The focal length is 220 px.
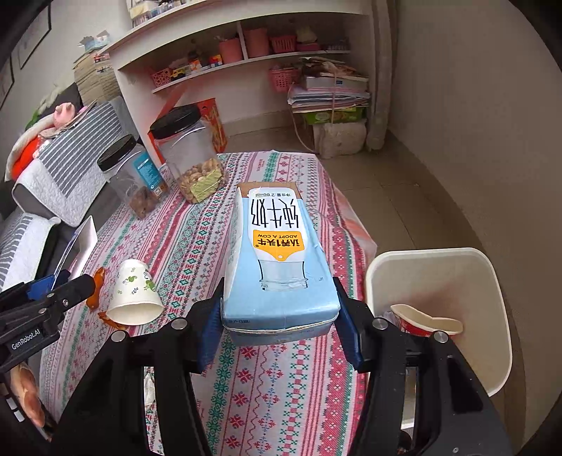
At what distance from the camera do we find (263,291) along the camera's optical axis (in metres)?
0.096

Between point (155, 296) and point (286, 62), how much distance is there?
118.5 cm

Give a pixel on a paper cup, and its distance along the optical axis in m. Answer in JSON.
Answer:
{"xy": [135, 294], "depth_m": 0.225}

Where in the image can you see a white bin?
[467,280]

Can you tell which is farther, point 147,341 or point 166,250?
point 166,250

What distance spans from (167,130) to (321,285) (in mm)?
326

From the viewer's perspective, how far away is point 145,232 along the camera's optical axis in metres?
0.363

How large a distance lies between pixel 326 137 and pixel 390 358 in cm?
86.1

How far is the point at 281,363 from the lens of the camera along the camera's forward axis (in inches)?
7.87

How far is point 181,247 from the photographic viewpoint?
331 mm

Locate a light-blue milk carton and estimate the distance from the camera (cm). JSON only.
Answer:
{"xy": [277, 259], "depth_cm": 11.1}

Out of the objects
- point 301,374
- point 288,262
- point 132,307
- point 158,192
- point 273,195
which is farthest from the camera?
point 158,192

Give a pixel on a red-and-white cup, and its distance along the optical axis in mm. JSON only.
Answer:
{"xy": [425, 321], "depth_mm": 290}

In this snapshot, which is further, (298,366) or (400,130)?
(400,130)

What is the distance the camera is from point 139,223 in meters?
0.398

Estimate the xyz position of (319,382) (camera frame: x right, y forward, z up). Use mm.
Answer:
(39, 180, -159)

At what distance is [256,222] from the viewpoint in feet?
0.428

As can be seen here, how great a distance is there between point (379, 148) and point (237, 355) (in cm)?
92.0

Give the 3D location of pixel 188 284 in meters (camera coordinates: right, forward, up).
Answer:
(-0.133, 0.283, -0.079)

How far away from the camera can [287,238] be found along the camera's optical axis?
0.123 m

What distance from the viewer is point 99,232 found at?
41.9 cm
